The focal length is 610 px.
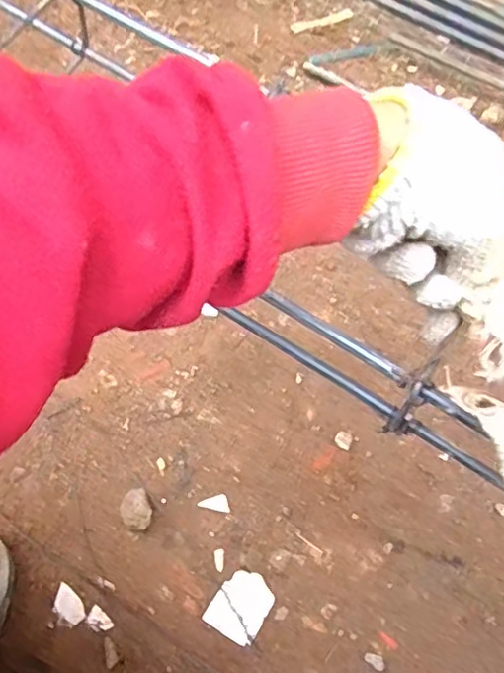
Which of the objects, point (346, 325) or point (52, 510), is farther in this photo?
point (346, 325)

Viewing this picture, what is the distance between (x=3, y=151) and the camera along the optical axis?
7.62 inches

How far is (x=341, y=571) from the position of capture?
54.1 cm

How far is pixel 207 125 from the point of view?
223 millimetres

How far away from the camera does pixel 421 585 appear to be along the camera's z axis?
534 millimetres

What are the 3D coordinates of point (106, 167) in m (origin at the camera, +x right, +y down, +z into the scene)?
(-0.049, -0.055, 0.208)

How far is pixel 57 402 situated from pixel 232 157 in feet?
1.468

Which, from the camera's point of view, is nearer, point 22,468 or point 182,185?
point 182,185

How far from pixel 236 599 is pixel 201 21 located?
721 mm

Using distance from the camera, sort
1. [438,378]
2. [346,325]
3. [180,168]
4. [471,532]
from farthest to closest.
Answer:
1. [346,325]
2. [471,532]
3. [438,378]
4. [180,168]

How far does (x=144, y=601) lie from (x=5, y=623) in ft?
0.420

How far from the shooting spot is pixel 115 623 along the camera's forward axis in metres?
0.520

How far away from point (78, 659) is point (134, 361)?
29.2cm

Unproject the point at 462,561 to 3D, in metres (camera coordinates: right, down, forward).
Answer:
(0.192, 0.208, 0.542)

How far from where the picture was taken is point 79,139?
0.673 feet

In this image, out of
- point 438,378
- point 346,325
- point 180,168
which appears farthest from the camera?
point 346,325

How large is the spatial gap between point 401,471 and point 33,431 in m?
0.368

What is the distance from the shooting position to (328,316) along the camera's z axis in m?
0.662

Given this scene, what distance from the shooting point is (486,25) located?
838 mm

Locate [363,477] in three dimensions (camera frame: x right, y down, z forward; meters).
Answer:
(0.107, 0.138, 0.580)

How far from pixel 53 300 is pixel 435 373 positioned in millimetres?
212

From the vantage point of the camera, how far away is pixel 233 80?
236 millimetres

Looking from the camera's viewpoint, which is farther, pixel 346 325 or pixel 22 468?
pixel 346 325
